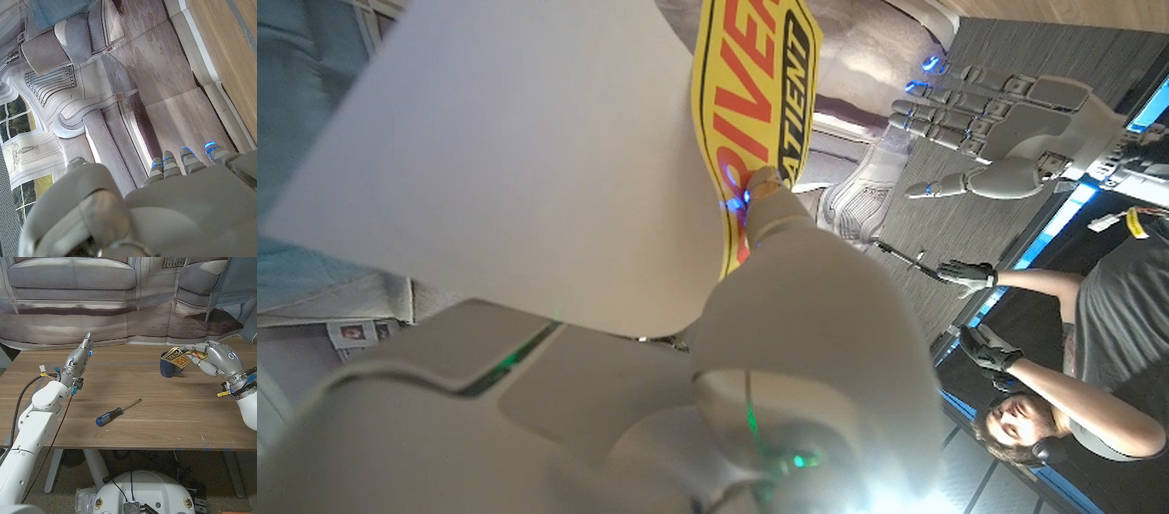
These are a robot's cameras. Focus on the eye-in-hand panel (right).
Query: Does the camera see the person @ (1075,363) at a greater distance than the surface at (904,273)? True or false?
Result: false
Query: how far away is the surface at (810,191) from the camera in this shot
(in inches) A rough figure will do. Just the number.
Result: 35
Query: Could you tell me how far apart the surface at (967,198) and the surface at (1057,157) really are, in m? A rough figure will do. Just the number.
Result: 1.74
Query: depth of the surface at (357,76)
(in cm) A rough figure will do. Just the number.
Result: 33
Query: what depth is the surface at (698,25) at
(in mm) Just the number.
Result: 472
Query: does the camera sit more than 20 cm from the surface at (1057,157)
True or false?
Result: true
